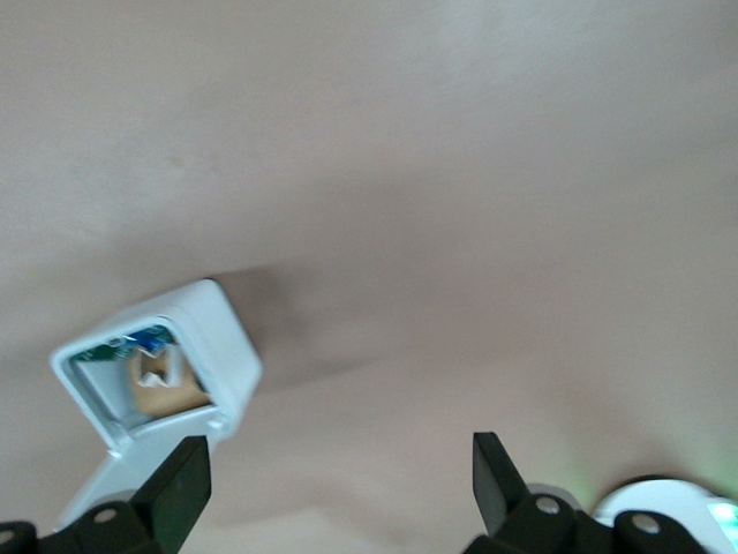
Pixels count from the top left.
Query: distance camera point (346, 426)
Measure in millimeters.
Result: 594mm.
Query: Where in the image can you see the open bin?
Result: (225, 346)
